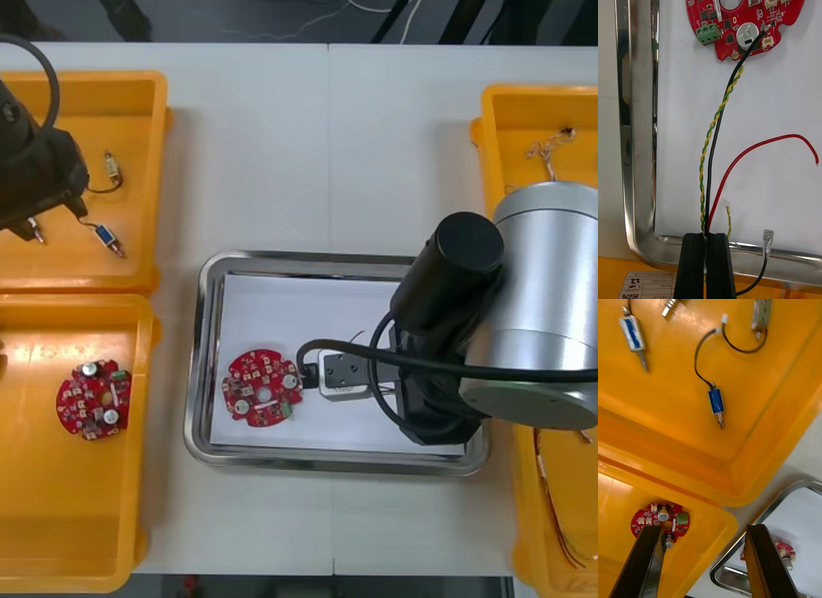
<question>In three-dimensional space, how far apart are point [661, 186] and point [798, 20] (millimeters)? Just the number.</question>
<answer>197</answer>
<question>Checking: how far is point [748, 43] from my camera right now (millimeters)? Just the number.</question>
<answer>132</answer>
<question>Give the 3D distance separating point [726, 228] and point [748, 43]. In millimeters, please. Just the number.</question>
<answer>183</answer>
